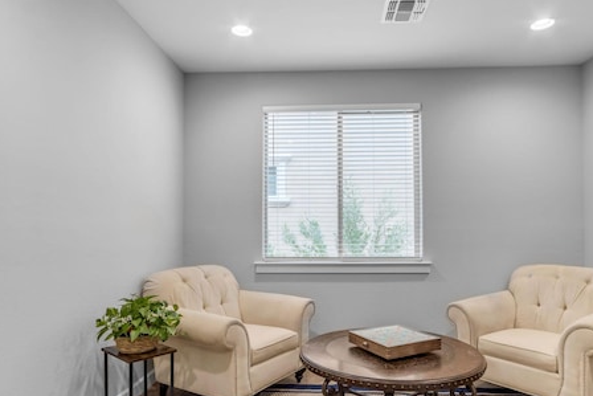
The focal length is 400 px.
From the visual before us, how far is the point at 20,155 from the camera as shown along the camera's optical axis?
1947 mm

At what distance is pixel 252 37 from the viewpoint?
10.4 feet

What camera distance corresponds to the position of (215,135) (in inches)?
151

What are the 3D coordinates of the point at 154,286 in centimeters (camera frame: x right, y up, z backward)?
(-98, -62, -282)

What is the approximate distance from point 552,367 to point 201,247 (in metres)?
2.90

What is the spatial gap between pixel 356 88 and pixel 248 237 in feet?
5.56

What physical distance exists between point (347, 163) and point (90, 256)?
2226 millimetres

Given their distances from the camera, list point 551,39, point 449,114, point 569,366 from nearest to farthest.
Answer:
point 569,366
point 551,39
point 449,114

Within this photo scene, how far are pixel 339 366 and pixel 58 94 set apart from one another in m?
2.01

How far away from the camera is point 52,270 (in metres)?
2.10

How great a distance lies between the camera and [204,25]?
3022 millimetres

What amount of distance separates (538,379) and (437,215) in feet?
5.12

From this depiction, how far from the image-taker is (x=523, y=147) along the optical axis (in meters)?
3.52

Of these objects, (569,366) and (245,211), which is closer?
(569,366)

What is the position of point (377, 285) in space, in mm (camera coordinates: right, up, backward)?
(738, -788, -3536)

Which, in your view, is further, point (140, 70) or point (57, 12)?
point (140, 70)

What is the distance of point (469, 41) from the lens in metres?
3.16

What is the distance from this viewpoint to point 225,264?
372 centimetres

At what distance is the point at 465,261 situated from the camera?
348cm

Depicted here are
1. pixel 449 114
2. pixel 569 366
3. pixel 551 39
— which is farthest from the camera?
pixel 449 114

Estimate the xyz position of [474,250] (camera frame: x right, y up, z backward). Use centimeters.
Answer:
(160, -48, -349)

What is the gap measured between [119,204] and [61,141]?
0.62 m
